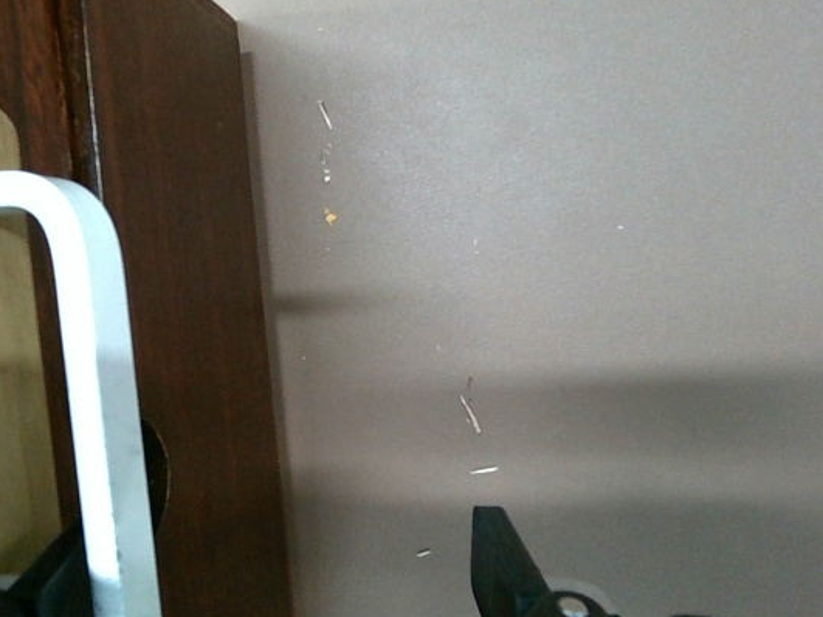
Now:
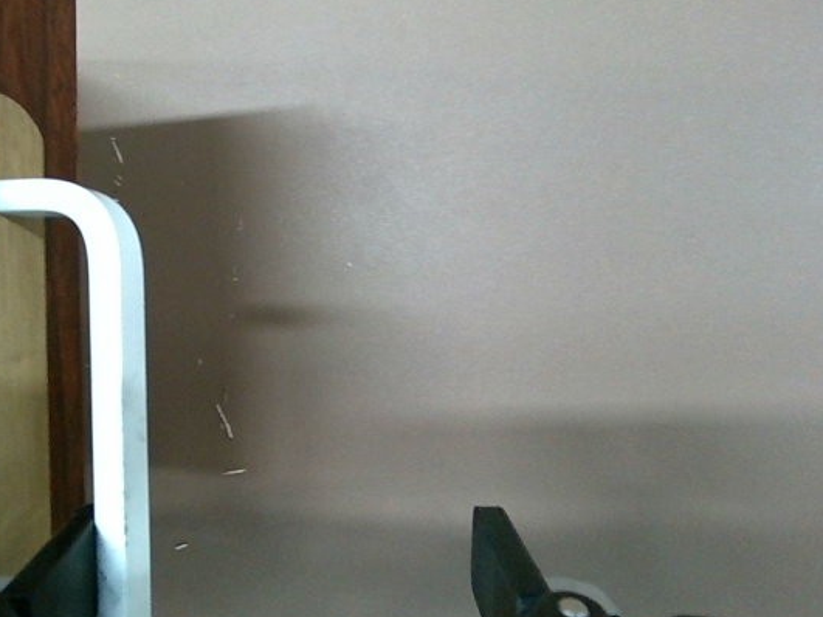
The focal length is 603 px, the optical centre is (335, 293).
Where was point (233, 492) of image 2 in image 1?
[483, 494]
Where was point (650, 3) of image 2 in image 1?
out of view
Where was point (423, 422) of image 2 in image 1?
[724, 409]
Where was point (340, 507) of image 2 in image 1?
[617, 510]
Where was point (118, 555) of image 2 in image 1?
moved
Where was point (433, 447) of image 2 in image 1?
[737, 438]
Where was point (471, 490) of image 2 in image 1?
[792, 489]
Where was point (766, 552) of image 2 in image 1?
out of view
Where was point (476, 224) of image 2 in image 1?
[792, 168]
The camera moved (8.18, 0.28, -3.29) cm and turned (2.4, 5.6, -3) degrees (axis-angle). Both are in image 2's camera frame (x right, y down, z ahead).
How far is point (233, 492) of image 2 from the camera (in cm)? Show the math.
Match in image 1: (483, 494)
Lens distortion: small
Corrected for the turn = (483, 494) rotated by (-2.4, -5.6, 3) degrees = (412, 524)
Shift in x = 412 - 233 = 179 px
Pixels from centre = 412 - 335 = 77 px
Depth = (focal length * move right - pixels from centre * move ahead) / shift = (603 * 8.18 - 77 * (-3.29)) / 179 = (4932.54 - (-253.33)) / 179 = 5185.87 / 179 = 29.0 cm
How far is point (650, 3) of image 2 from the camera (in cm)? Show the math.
Match in image 1: out of view, so can't triangulate
Depth by eye ≈ 24.6 cm
